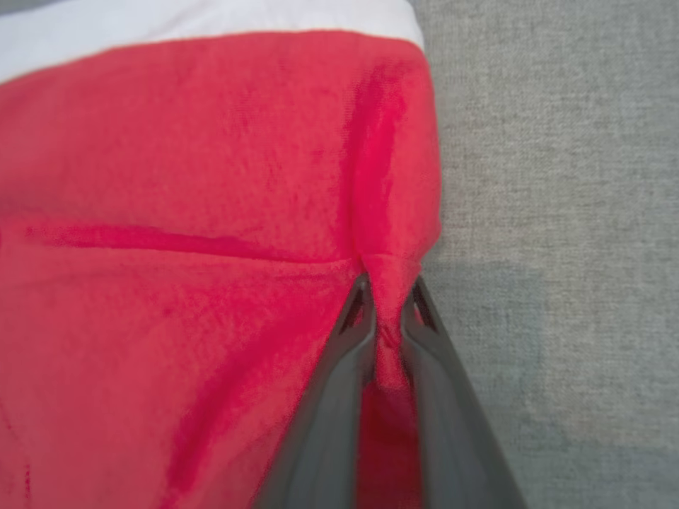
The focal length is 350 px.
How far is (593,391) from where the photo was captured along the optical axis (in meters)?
0.098

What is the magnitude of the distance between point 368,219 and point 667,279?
0.309 ft

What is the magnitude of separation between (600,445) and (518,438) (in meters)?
0.024

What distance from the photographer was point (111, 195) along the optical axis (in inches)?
4.99

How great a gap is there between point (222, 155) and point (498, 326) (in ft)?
0.376

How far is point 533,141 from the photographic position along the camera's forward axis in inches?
4.28

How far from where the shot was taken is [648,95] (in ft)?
0.330

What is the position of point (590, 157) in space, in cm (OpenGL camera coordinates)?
(8.1, 3.1, -10.4)

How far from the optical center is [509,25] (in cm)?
11.5

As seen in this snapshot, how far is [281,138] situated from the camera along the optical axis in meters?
0.129

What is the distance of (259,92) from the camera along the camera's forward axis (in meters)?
0.130

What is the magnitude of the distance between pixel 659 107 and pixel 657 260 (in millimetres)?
50

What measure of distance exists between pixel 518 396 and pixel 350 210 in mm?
81

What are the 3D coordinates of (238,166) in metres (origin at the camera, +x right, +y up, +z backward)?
(-0.037, 0.032, -0.132)

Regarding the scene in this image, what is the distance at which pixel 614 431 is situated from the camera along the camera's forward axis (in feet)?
0.315

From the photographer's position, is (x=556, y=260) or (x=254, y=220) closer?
(x=556, y=260)

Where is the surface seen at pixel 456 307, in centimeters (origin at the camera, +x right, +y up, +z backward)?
(3.8, -1.7, -11.0)

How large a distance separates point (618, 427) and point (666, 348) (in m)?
0.028

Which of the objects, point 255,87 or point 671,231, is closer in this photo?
point 671,231

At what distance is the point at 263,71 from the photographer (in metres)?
0.127

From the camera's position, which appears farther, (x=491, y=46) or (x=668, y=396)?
(x=491, y=46)
